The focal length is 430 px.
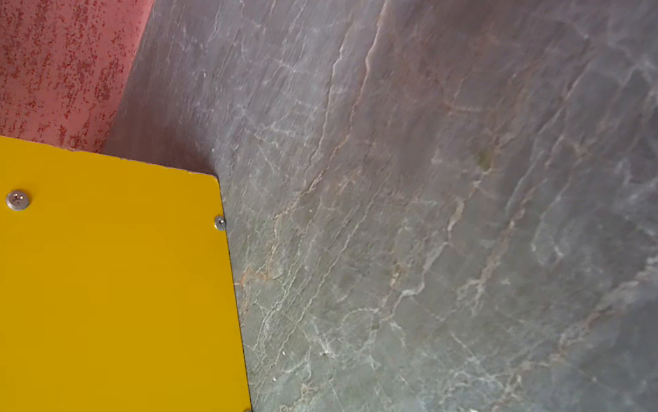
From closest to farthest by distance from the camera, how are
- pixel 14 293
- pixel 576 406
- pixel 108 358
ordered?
pixel 576 406 < pixel 14 293 < pixel 108 358

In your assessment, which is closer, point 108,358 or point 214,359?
point 108,358

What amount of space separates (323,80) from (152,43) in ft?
0.819

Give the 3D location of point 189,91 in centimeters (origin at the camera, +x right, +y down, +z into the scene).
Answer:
(-12.2, -9.1, 36.2)

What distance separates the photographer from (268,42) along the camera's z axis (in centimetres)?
29.7

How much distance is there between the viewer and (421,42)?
22.2cm

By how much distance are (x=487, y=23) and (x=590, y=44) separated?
0.040 m

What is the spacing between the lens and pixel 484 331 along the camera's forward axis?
187mm

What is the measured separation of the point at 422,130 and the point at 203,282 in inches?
6.31

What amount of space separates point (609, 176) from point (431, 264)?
68 mm

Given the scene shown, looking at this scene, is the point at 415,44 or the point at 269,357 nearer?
the point at 415,44

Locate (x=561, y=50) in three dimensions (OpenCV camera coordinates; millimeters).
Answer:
(82, -52, 184)

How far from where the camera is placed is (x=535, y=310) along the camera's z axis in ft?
0.579

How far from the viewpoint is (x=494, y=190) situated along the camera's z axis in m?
0.192

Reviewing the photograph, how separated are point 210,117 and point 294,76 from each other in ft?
0.302

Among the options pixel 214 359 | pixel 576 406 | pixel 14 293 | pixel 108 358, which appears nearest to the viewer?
pixel 576 406

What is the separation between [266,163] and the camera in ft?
0.938

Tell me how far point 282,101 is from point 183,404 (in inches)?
7.29

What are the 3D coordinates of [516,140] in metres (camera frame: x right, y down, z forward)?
(0.070, -0.023, 0.189)

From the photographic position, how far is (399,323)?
8.31 inches

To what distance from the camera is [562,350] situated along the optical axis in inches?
6.68

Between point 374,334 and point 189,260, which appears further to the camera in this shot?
point 189,260

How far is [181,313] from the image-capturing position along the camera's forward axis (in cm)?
25.5
